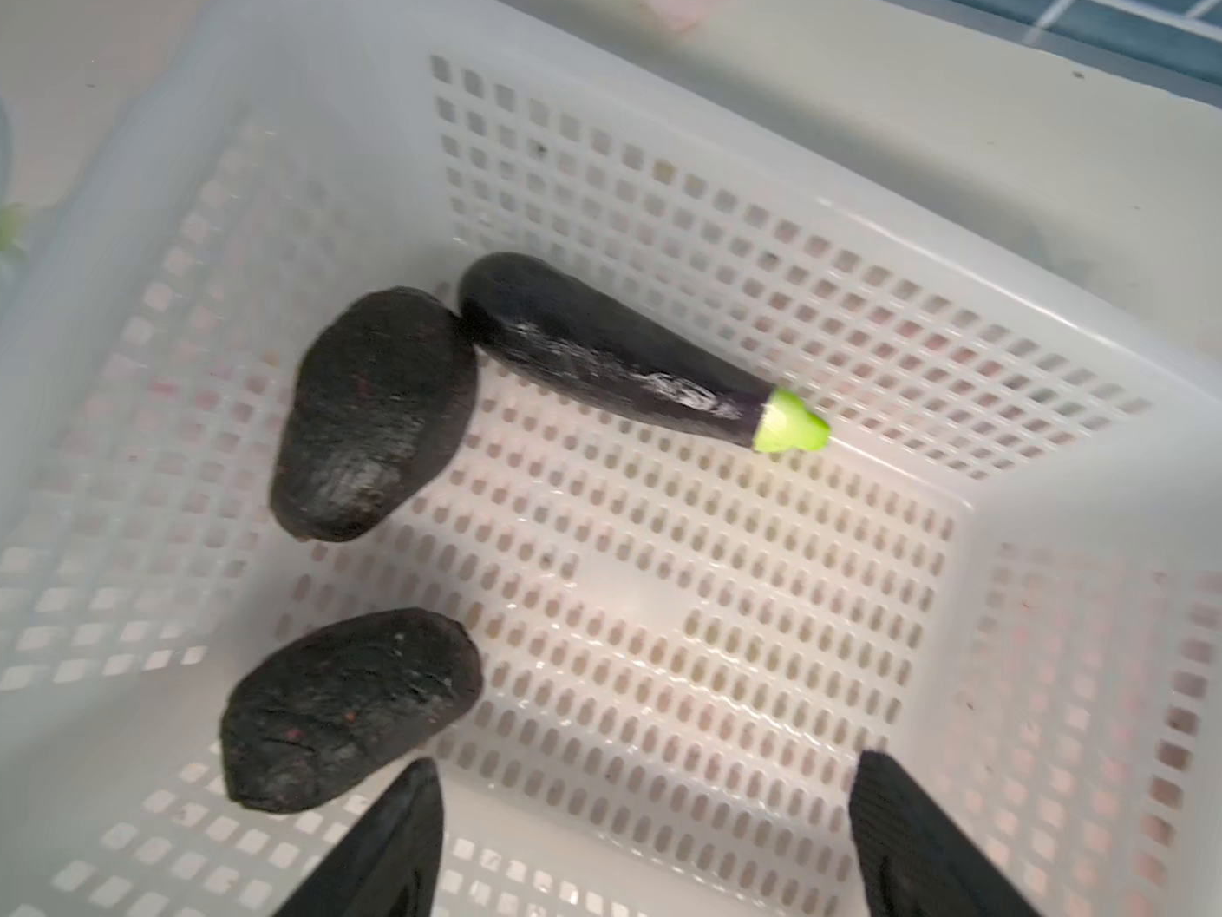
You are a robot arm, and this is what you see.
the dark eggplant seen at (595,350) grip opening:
3.7 cm
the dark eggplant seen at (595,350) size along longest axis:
14.3 cm
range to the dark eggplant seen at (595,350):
22.0 cm
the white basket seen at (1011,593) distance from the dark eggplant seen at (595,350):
19.2 cm
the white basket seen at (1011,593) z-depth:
23.7 cm
